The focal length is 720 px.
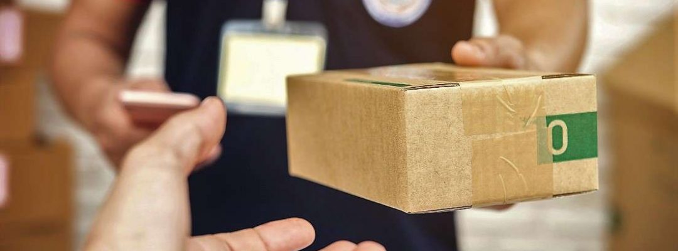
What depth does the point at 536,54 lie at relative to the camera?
29.2 inches

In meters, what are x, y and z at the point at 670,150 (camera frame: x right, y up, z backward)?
(0.74, -0.06, -1.62)

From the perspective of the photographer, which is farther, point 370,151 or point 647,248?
point 647,248

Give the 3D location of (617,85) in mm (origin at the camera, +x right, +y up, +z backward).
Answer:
(701, 102, -1820)

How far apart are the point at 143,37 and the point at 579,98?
174cm

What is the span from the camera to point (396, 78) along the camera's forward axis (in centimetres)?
53

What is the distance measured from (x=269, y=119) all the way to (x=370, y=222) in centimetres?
20

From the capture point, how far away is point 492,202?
492mm

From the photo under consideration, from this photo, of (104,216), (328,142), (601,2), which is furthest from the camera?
(601,2)

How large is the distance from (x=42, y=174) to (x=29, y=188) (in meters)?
0.06

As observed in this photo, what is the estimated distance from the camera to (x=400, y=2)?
893 mm

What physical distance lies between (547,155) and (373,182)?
123 mm

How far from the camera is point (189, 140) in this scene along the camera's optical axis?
1.76 feet

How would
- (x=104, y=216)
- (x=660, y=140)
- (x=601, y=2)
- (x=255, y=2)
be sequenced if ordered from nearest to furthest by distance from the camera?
(x=104, y=216) < (x=255, y=2) < (x=660, y=140) < (x=601, y=2)

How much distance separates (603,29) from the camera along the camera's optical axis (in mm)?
2047

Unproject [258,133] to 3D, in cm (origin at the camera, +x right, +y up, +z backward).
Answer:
(-10, -1, -91)

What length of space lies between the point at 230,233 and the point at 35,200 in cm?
155

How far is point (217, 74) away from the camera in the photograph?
921 millimetres

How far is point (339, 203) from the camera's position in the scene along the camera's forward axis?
0.79 m

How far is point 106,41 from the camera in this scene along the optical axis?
110cm

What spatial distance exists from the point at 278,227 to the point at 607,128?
169 cm

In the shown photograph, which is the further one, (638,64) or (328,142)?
(638,64)

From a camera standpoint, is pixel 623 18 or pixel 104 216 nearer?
pixel 104 216
